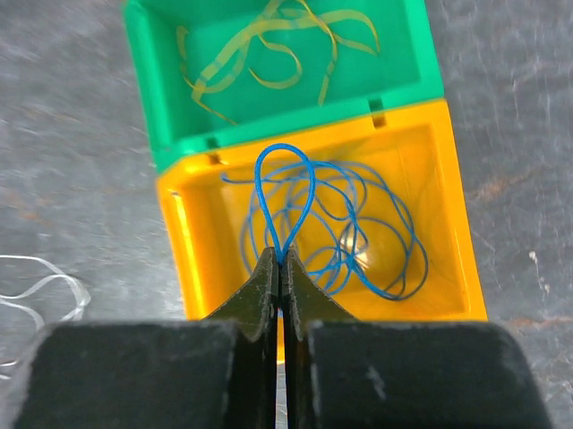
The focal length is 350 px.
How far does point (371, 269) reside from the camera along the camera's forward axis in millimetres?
251

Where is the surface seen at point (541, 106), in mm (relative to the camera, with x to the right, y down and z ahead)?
(181, -77, 244)

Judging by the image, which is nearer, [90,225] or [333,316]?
[333,316]

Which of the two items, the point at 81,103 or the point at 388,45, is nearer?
the point at 388,45

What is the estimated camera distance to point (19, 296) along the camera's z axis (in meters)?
0.29

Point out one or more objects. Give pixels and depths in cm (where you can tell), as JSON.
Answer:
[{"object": "light yellow cable", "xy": [242, 39]}, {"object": "blue cable", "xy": [340, 228]}, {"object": "yellow bin", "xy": [448, 224], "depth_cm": 17.7}, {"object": "green bin", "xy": [148, 80], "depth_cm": 22.5}]

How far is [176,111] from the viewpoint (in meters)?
0.23

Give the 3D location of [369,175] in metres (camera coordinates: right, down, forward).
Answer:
(0.060, -0.028, 0.250)

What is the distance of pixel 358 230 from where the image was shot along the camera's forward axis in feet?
0.82

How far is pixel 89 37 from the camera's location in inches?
10.86

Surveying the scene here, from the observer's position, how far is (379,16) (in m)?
0.24

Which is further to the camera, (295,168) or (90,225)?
(90,225)

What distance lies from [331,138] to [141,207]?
170mm

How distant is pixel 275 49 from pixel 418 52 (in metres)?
0.12

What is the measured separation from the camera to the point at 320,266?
0.837 feet

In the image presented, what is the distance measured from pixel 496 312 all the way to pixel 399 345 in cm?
26.6

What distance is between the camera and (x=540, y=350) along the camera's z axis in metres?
0.25

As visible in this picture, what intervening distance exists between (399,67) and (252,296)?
0.569ft
